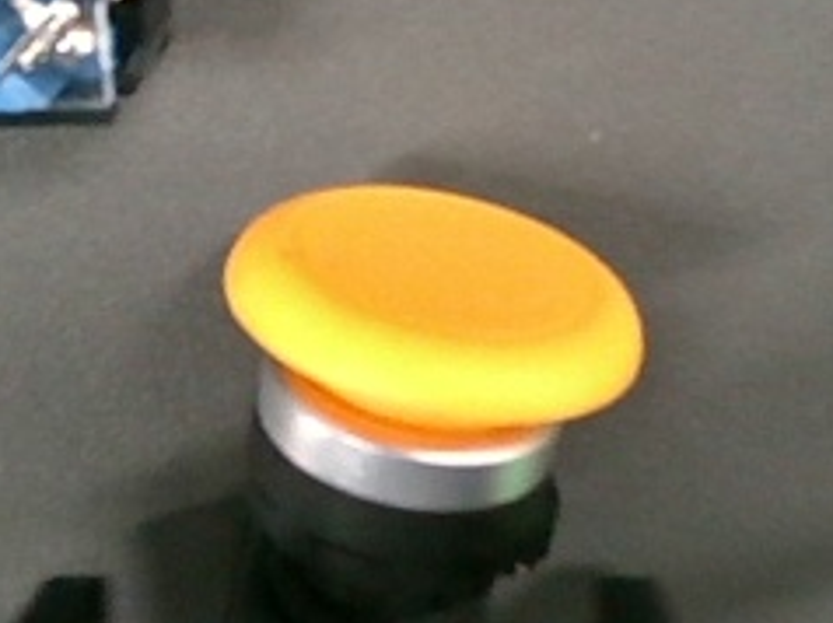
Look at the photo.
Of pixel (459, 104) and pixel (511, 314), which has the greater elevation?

Pixel (511, 314)

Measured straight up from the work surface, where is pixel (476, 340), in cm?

3.2 cm

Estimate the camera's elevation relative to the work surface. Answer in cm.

14.4 cm

